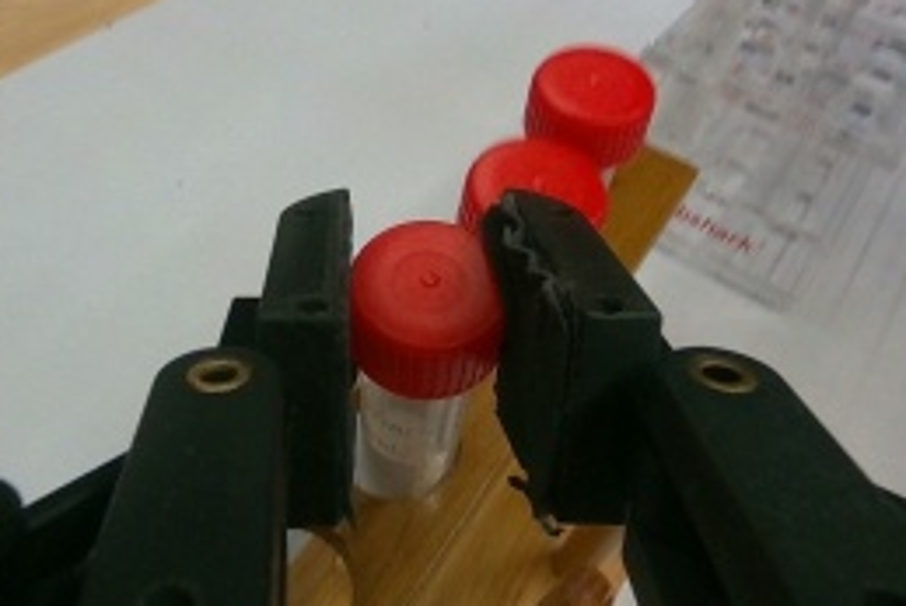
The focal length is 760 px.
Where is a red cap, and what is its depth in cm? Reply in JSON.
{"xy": [428, 310], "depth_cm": 8.1}
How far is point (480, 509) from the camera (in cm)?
12.6
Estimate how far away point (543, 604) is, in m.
0.129
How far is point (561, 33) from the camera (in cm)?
37.7
